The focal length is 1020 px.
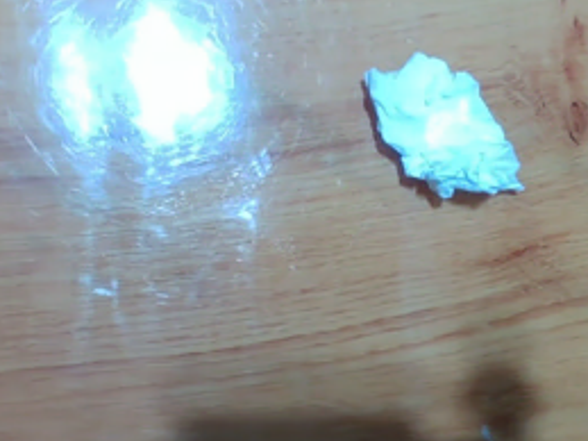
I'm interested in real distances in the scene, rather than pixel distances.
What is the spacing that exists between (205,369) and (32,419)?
0.246 feet

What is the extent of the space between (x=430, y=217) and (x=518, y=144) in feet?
0.153

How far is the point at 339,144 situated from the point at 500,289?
90 mm

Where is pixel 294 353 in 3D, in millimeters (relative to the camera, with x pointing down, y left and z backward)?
(55, 0, -429)

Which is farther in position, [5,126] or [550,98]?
[550,98]

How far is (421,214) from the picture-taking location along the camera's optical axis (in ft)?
1.427

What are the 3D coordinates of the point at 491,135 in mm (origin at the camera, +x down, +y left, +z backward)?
(-33, -77, -420)

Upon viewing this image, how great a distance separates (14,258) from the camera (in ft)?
1.360

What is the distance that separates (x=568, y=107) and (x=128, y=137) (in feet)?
0.596

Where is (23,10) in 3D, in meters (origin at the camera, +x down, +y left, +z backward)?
(-0.087, 0.111, -0.415)

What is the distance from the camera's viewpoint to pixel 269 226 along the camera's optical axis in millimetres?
427

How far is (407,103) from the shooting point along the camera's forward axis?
1.377ft

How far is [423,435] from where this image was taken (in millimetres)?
436

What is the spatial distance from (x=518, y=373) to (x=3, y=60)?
250 mm

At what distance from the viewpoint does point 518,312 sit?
1.445 ft

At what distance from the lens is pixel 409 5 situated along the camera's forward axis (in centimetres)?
43.3

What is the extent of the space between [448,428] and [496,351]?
0.124 feet

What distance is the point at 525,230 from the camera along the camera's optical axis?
17.34 inches

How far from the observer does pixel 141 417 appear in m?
0.421
